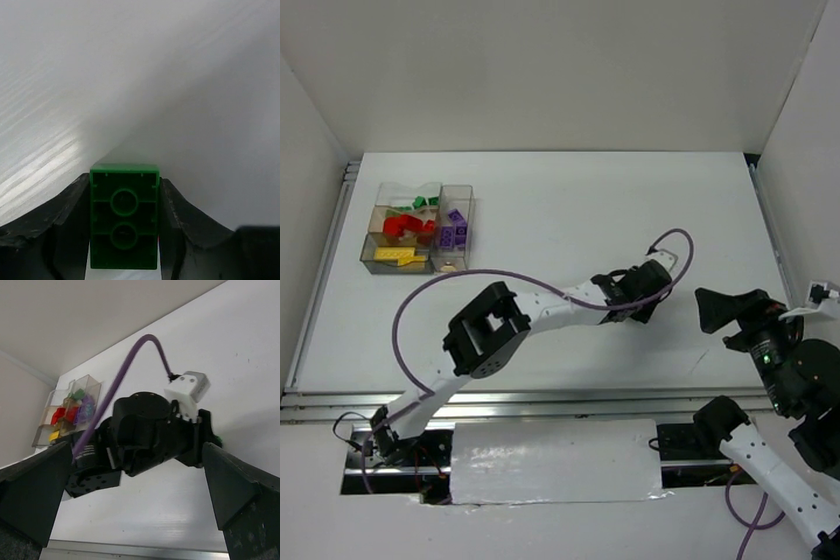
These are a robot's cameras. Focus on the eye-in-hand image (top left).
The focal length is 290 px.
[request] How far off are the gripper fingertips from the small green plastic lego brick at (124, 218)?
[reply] Looks like 0.9 in.
